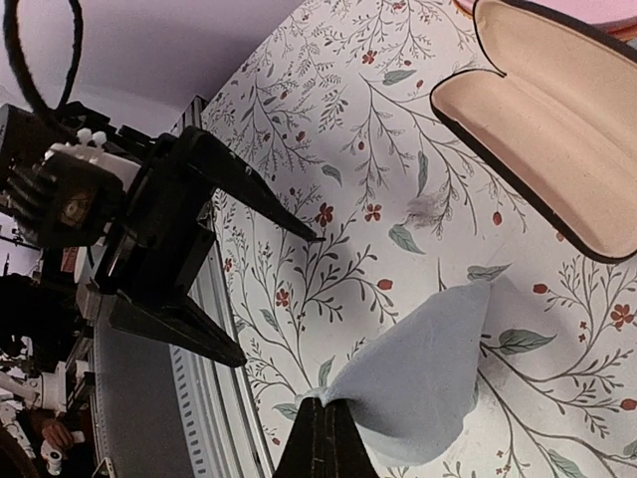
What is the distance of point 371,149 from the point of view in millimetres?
262

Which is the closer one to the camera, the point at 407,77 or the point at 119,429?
the point at 407,77

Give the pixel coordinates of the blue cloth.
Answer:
(423, 373)

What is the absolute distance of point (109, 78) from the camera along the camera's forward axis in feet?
1.574

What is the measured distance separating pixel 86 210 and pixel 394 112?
0.229 m

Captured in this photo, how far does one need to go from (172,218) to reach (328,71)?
0.790 ft

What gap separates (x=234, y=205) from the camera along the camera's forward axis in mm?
366

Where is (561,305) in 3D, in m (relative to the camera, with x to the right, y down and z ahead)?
(0.128, 0.036, 0.146)

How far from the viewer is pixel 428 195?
219 millimetres

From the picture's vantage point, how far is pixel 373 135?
26.4 centimetres

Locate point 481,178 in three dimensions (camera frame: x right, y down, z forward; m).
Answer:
(0.102, -0.037, 0.197)

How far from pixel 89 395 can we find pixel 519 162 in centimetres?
86.7

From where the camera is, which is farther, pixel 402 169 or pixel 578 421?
pixel 402 169

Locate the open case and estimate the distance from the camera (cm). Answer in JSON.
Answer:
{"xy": [557, 110], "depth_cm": 16.0}

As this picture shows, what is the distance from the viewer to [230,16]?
464 millimetres

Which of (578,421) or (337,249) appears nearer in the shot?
(578,421)

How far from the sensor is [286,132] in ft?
1.126

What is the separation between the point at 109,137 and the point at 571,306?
0.349 m

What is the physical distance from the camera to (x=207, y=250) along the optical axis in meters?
0.219
